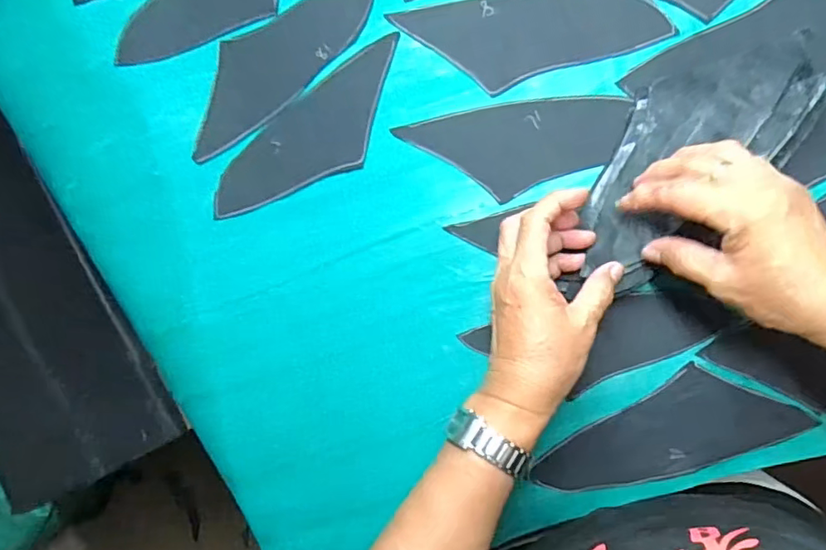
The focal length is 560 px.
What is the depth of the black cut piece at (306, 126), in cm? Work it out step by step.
Endpoints: (214, 198), (389, 66)
Actual size ≈ 17.3 cm
Size in pixels = √((389 − 214)² + (198 − 66)²) = 219 px
Distance = focal length × actual size / size in pixels = 560 × 17.3 / 219 = 44.2 cm
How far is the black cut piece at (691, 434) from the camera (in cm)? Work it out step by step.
Endpoints: (532, 482), (774, 399)
Actual size ≈ 19.2 cm
Size in pixels = √((774 − 532)² + (482 − 399)²) = 256 px
Distance = focal length × actual size / size in pixels = 560 × 19.2 / 256 = 42.0 cm
